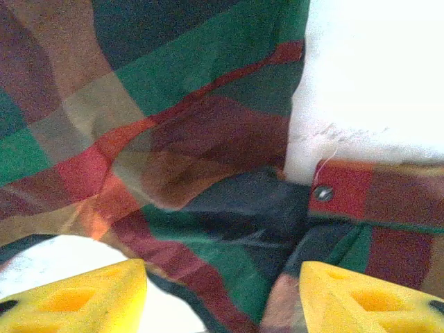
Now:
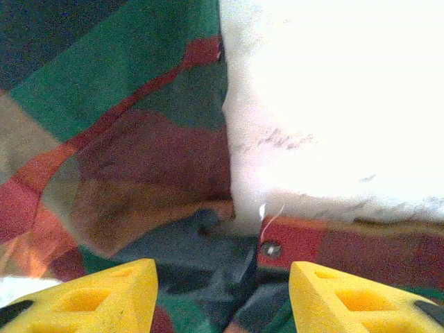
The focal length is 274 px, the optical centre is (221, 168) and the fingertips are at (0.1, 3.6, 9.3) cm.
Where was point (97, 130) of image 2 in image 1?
[179, 109]
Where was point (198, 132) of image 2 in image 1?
[265, 116]
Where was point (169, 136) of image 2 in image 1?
[238, 118]
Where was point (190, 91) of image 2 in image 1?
[266, 83]
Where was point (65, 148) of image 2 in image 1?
[146, 121]
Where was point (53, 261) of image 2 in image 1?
[116, 221]
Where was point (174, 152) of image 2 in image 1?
[240, 132]
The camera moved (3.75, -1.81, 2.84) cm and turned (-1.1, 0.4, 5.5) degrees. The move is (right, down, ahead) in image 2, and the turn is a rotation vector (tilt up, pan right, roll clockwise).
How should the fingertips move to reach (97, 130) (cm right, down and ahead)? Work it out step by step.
In image 1: (179, 109)
Lens distortion: small
Without the rotation = (179, 109) rotated by (1.1, -0.4, -5.5) degrees = (171, 108)
Parallax in x = 171 − 97 = 74 px
Pixels from centre = 171 − 221 = -50 px
Depth = (focal length × move right − pixels from centre × move ahead) / parallax = (274 × 3.75 − (-50) × 2.84) / 74 = (1027.5 − (-142)) / 74 = 1169.5 / 74 = 15.8 cm
Right of the camera = (x − centre x) × depth / focal length = (97 − 221) × 15.8 / 274 = -7.2 cm
Down from the camera = (y − centre y) × depth / focal length = (130 − 168) × 15.8 / 274 = -2.2 cm
Offset = (right, down, depth) − fingertips = (-7.2, -2.2, 15.8) − (0.1, 3.6, 9.3) = (-7.3, -5.8, 6.5) cm
If I closed now, would that point be between the fingertips? no
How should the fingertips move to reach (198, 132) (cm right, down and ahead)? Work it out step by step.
In image 1: (265, 116)
Lens distortion: small
Without the rotation = (265, 116) rotated by (1.1, -0.4, -5.5) degrees = (258, 107)
Parallax in x = 258 − 198 = 60 px
Pixels from centre = 258 − 221 = 37 px
Depth = (focal length × move right − pixels from centre × move ahead) / parallax = (274 × 3.75 − 37 × 2.84) / 60 = (1027.5 − 105.08) / 60 = 922.42 / 60 = 15.4 cm
Right of the camera = (x − centre x) × depth / focal length = (198 − 221) × 15.4 / 274 = -1.3 cm
Down from the camera = (y − centre y) × depth / focal length = (132 − 168) × 15.4 / 274 = -2.0 cm
Offset = (right, down, depth) − fingertips = (-1.3, -2.0, 15.4) − (0.1, 3.6, 9.3) = (-1.4, -5.6, 6.1) cm
If I closed now, would that point be between the fingertips? no
